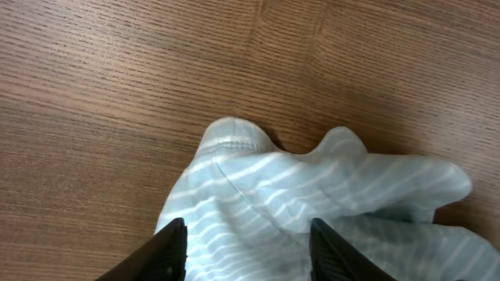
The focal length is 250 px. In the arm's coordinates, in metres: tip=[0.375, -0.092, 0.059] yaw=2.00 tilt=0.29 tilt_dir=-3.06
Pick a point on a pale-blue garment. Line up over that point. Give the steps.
Pale-blue garment: pixel (252, 190)
Where the gripper would land: (239, 178)
Error right in the picture ≈ 0.008 m
Error up in the picture ≈ -0.008 m
Picture right, in the arm's axes = (cos(yaw), sin(yaw)) = (cos(2.00), sin(2.00)) = (-0.416, 0.909)
Picture up, in the arm's axes = (-sin(yaw), cos(yaw)) = (-0.909, -0.416)
Move = error right × picture right + error up × picture up = 0.008 × (-0.416, 0.909) + (-0.008) × (-0.909, -0.416) = (0.004, 0.011) m
Target = tip + move = (0.375, -0.092) + (0.004, 0.011) = (0.379, -0.081) m
Length of the move = √(0.004² + 0.011²) = 0.012 m
Lined up before the move (within 0.02 m)? 0.012 < 0.02, so yes
